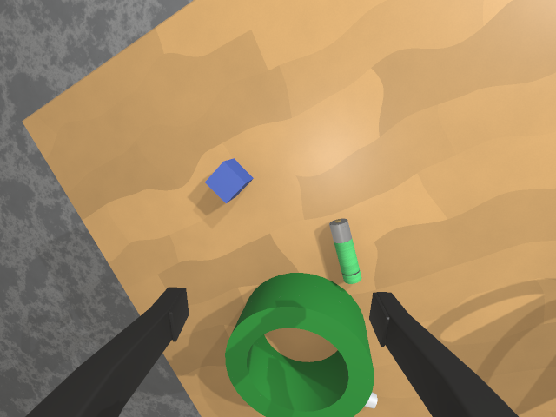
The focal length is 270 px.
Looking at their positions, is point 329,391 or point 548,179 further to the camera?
point 329,391

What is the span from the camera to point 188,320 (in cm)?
27.0

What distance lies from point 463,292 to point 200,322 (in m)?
0.232

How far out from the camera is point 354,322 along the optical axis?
0.199m

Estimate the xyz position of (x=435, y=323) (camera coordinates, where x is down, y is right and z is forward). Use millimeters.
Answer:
(94, 129, 224)

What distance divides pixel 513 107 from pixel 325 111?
0.119 m

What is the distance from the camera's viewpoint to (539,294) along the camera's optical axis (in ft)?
0.666

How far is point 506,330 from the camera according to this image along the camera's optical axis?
0.215 metres

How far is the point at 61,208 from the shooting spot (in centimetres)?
122.6

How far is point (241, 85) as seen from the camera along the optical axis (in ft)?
0.662

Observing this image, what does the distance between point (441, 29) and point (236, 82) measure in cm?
13.8

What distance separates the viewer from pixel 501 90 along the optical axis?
0.174 metres

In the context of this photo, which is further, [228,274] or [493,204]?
[228,274]

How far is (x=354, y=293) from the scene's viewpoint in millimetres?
230

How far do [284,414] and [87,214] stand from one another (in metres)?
0.247

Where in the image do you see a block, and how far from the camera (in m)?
(228, 180), 0.199 m

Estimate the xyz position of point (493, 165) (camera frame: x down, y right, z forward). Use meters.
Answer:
(-0.029, 0.146, 0.186)

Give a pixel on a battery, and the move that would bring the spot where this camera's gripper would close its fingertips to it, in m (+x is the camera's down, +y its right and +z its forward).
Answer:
(345, 251), offset (-0.015, 0.050, 0.070)
